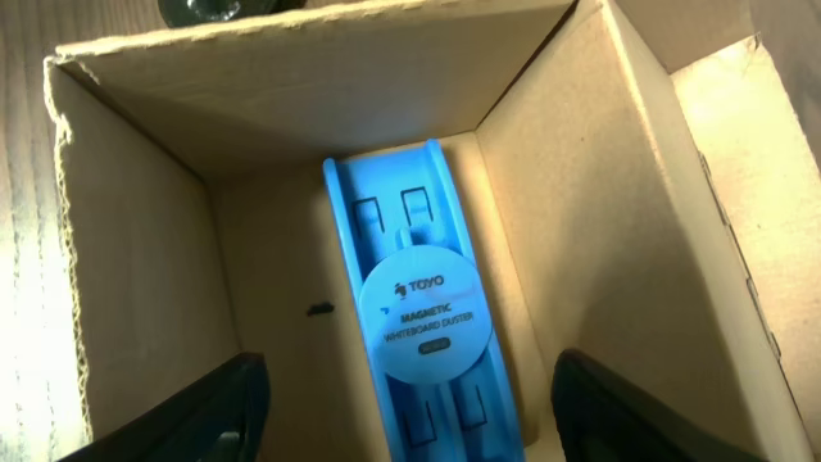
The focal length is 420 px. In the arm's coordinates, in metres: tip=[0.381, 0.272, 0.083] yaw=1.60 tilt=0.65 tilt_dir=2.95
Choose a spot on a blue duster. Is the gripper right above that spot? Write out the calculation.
Blue duster: at (423, 335)
Where the gripper would land: (378, 356)
Offset right in the image: about 0.017 m
Offset up in the image: about 0.008 m
Image right, in the arm's axes = (cos(yaw), sin(yaw)) = (cos(1.60), sin(1.60)) = (-0.029, 1.000)
Image up, in the arm's axes = (-sin(yaw), cos(yaw)) = (-1.000, -0.029)
Move = offset right * image right + offset up * image up = 0.017 * (-0.029, 1.000) + 0.008 * (-1.000, -0.029) = (-0.008, 0.017) m
Target = tip + move = (0.381, 0.272) + (-0.008, 0.017) = (0.373, 0.289) m
Length of the move = sqrt((-0.008)^2 + 0.017^2) = 0.019 m
Lined up (within 0.02 m)? 0.019 < 0.02, so yes
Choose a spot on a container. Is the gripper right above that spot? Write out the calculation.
Container: at (143, 193)
Where the gripper would land: (378, 356)
Offset right in the image: about -0.072 m
Offset up in the image: about 0.048 m
Image right, in the arm's axes = (cos(yaw), sin(yaw)) = (cos(1.60), sin(1.60)) = (-0.029, 1.000)
Image up, in the arm's axes = (-sin(yaw), cos(yaw)) = (-1.000, -0.029)
Move = offset right * image right + offset up * image up = -0.072 * (-0.029, 1.000) + 0.048 * (-1.000, -0.029) = (-0.046, -0.073) m
Target = tip + move = (0.381, 0.272) + (-0.046, -0.073) = (0.335, 0.199) m
Length of the move = sqrt((-0.046)^2 + (-0.073)^2) = 0.086 m
Lined up (within 0.02 m)? 0.086 >= 0.02, so no
